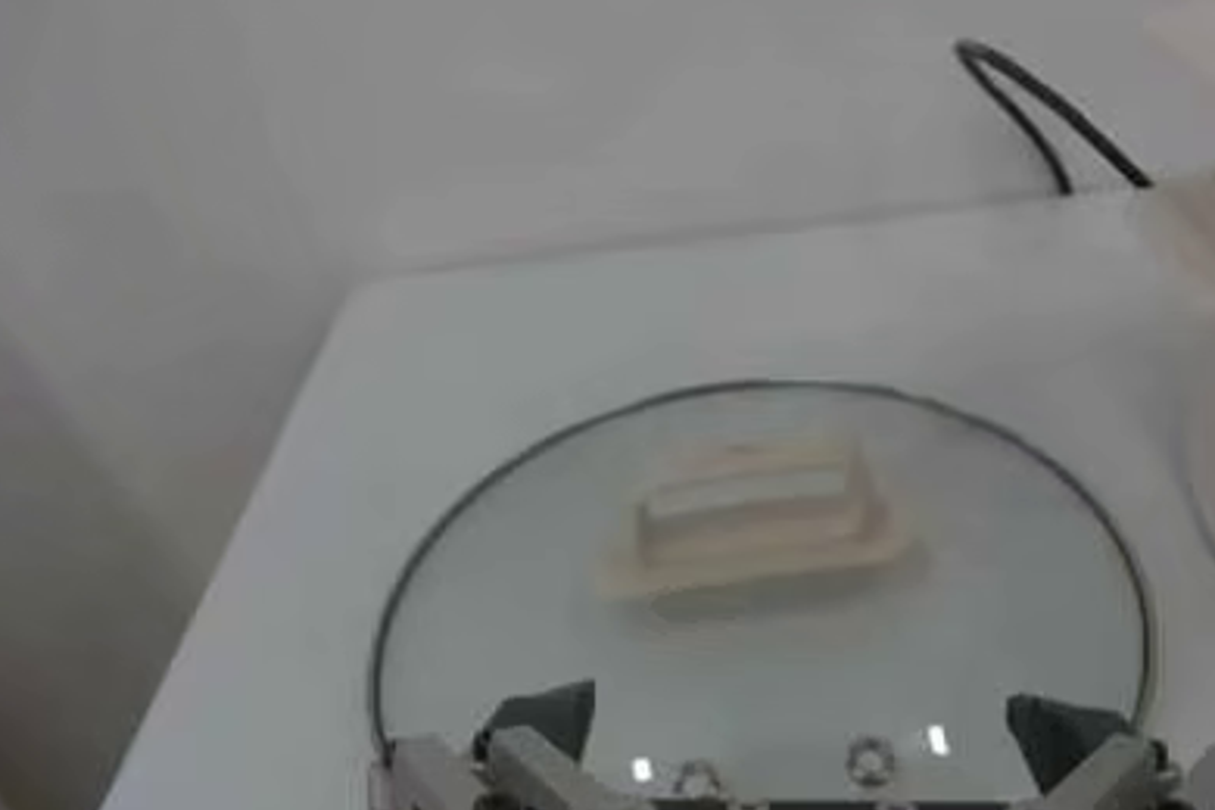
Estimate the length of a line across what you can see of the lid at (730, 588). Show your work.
Physical span ≈ 27.5 cm
Edge pixels: (407, 577), (1148, 604)
Span in the image = sqrt((1148 - 407)^2 + (604 - 577)^2) = 741 px
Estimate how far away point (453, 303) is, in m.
0.576
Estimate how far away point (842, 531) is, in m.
0.347
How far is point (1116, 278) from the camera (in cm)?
54.0
